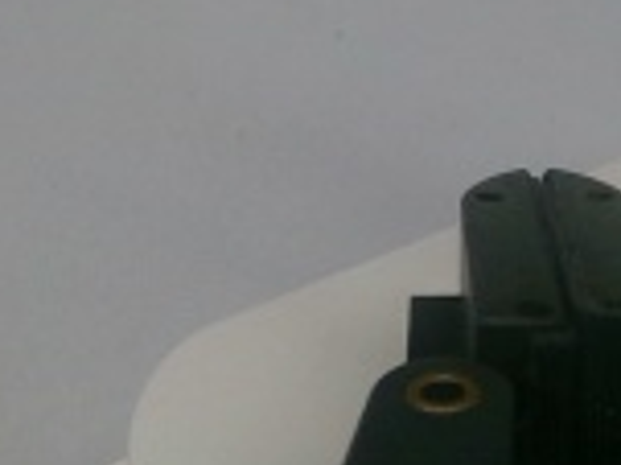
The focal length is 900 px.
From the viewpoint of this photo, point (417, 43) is 8in away.
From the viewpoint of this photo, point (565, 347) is 3in away.
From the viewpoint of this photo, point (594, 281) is 3in away.
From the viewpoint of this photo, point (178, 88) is 8in away.
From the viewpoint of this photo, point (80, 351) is 6in away.
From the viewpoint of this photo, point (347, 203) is 7in away.
